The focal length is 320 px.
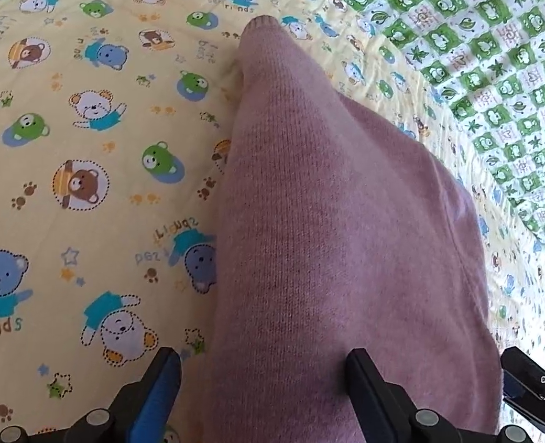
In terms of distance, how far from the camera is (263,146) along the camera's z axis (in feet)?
0.55

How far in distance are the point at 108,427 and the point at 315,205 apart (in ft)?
0.42

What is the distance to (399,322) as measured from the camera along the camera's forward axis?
17.0 centimetres

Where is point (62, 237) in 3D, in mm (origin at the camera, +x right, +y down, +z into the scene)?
(-107, 4, 139)

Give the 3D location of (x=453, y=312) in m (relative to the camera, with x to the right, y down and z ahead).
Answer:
(0.138, 0.064, 0.210)

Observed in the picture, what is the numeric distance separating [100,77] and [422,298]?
264 millimetres

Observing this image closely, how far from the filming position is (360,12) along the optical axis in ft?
1.38

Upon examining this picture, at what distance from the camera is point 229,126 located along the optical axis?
235mm

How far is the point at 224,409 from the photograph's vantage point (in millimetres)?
114

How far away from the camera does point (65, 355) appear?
117mm

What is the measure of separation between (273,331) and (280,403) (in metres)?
0.03

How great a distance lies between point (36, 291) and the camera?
12.1 cm

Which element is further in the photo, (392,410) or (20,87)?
(20,87)

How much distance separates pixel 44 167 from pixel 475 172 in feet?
2.02

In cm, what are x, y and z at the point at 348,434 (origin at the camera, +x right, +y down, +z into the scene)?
(3.5, 9.2, 11.6)

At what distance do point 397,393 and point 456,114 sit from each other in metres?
0.58

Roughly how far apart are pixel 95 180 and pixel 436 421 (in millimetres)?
189

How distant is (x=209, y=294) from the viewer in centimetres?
17.6

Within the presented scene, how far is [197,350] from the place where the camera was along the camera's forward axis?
0.16 meters

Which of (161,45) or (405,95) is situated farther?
(405,95)

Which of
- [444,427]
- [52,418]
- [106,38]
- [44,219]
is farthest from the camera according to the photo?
[106,38]

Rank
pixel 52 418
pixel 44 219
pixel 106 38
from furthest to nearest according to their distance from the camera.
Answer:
1. pixel 106 38
2. pixel 44 219
3. pixel 52 418

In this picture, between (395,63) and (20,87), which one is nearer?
(20,87)
